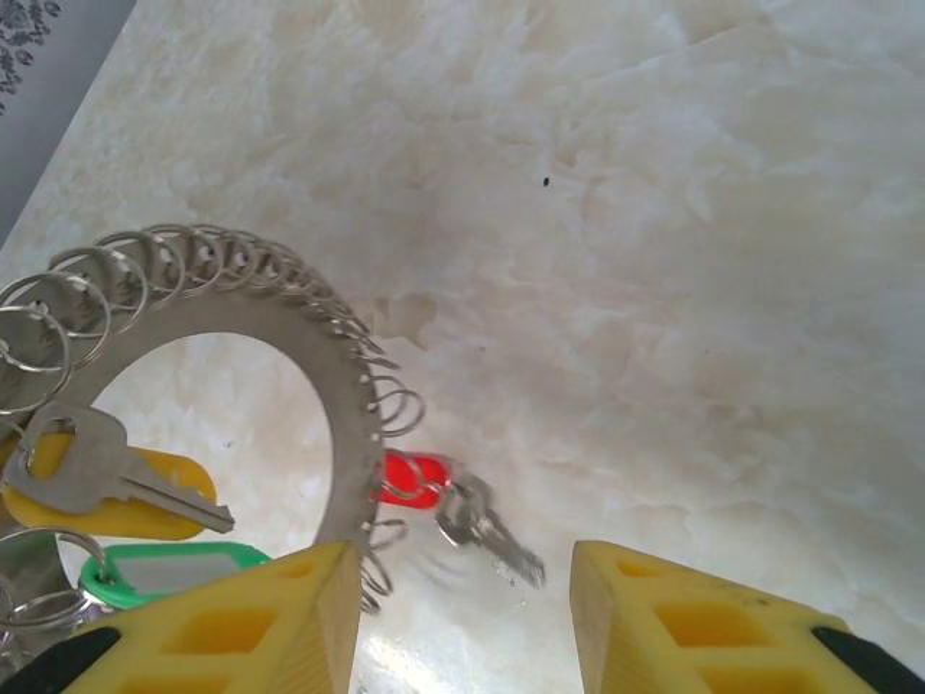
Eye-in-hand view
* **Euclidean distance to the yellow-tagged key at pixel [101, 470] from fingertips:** 9.3 cm
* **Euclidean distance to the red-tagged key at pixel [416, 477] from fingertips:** 15.8 cm
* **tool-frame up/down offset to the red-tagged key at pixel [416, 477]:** down by 8.5 cm
